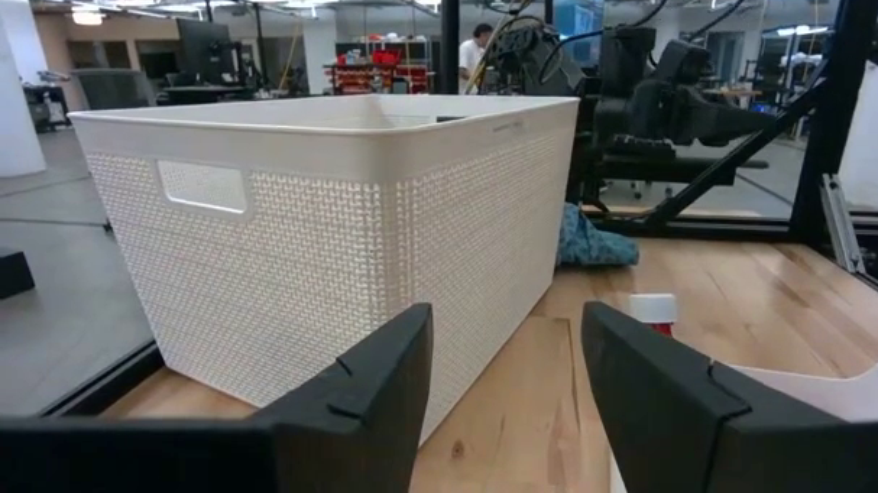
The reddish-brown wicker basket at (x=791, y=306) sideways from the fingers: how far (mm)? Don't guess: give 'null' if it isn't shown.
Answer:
null
Give a pixel on the big basket, and its distance along the optical axis in mm. Don't guess: give 'null' if it isn't shown.
Answer:
(x=334, y=233), 248 millimeters
